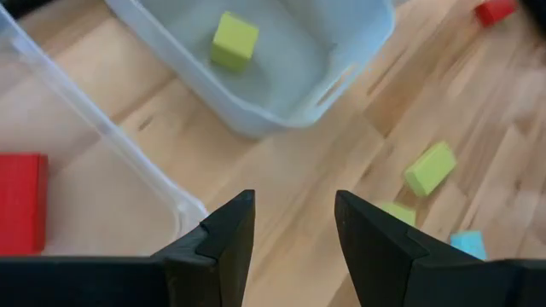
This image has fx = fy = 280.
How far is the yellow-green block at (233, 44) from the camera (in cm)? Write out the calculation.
True size: about 3.8 cm
Edge pixels: (225, 67), (242, 20)
Size in the image = sqrt((242 - 225)^2 + (67 - 20)^2) = 50 px
Distance = focal length * true size / size in the image = 280 * 3.8 / 50 = 21.3 cm
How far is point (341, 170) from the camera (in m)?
0.26
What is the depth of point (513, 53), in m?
0.40
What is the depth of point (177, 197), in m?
0.21
